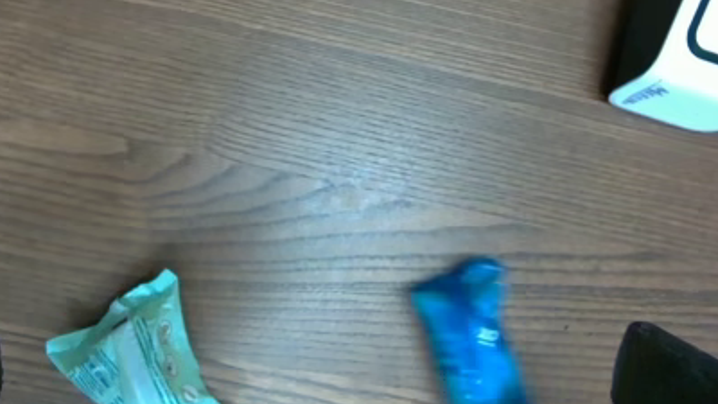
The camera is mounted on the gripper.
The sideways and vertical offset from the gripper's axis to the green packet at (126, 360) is 92 millimetres left and 167 millimetres down.
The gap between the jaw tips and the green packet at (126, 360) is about 249 millimetres.
